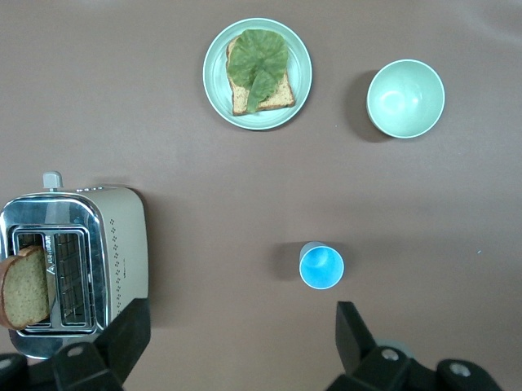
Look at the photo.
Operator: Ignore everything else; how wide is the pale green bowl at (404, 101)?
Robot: about 13.1 centimeters
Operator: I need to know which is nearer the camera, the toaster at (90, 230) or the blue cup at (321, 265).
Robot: the toaster
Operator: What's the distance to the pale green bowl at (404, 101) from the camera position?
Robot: about 58.8 centimeters
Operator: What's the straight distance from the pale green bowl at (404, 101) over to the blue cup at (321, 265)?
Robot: about 34.7 centimeters
